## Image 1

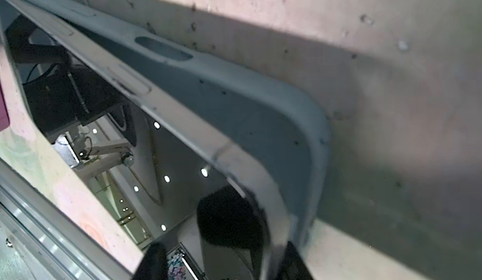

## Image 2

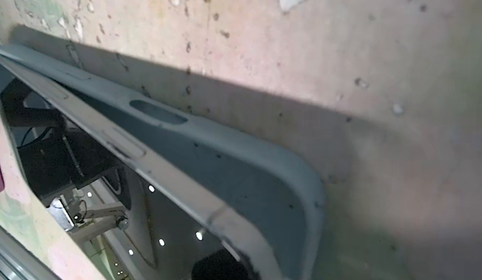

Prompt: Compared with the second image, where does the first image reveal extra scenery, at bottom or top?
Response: bottom

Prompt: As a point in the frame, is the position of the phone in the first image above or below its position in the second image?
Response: above

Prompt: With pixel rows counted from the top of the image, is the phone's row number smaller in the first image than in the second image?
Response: yes

